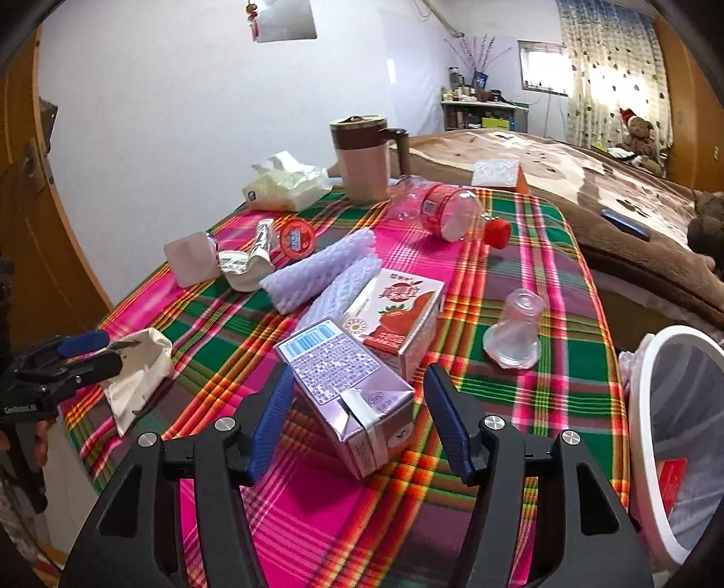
Find the real distance, not the image one, between the surface at (x=254, y=101) and the surface at (x=523, y=269).
A. 562.3 centimetres B. 280.1 centimetres C. 1128.6 centimetres D. 139.6 centimetres
=> D
Tell me the distance from the viewpoint to the surface at (x=448, y=301).
A. 21.9 centimetres B. 13.5 centimetres
=> A
ok so the surface at (x=315, y=200) and the surface at (x=523, y=269), which one is further away from the camera in this shot
A. the surface at (x=315, y=200) B. the surface at (x=523, y=269)
=> A
What distance is the surface at (x=480, y=255) from the camera at?
A. 14.2 centimetres B. 26.3 centimetres C. 48.7 centimetres D. 7.7 centimetres
=> B
distance from camera to the surface at (x=170, y=144)?
A. 42.5 centimetres B. 87.5 centimetres
=> B
How far is the surface at (x=278, y=118) from where the picture was taken?
A. 75.8 centimetres B. 277.0 centimetres C. 179.8 centimetres D. 116.7 centimetres
=> D
At what distance from the camera does the surface at (x=254, y=101) appear?
A. 50.3 centimetres B. 24.3 centimetres C. 214.8 centimetres D. 103.9 centimetres
=> D
